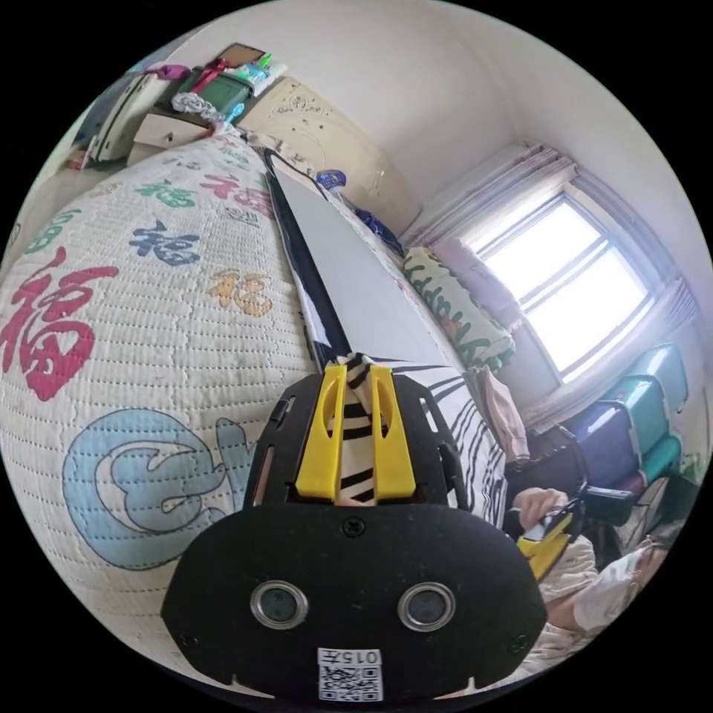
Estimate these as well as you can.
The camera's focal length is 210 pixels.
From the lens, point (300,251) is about 15.7 inches away.
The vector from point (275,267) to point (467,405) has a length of 29.6 inches.
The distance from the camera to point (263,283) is 10.6 inches.
